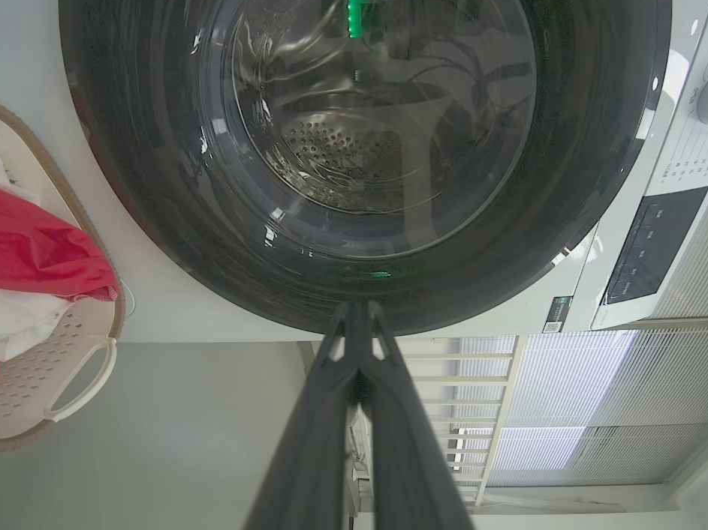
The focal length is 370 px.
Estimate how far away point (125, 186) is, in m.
0.354
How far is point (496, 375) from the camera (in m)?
1.746
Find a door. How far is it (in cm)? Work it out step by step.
Location: (125, 178)
Edge pixels: (98, 162), (628, 162)
Size in pixels = 628 - 98 = 530 px
Physical size ≈ 48.3 cm
Depth = focal length × physical size / size in pixels = 370 × 48.3 / 530 = 33.7 cm
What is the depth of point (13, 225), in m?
0.333
